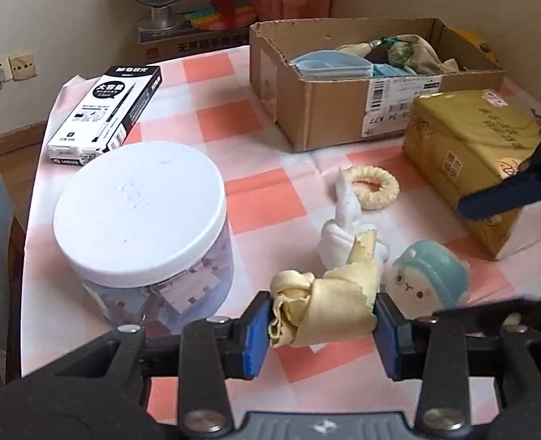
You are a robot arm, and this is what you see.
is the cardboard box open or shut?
Open at the top
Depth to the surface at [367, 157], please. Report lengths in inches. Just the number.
13.2
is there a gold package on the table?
Yes, there's a gold package on the right side.
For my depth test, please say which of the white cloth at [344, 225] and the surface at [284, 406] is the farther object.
white cloth at [344, 225]
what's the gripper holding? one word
Cloth
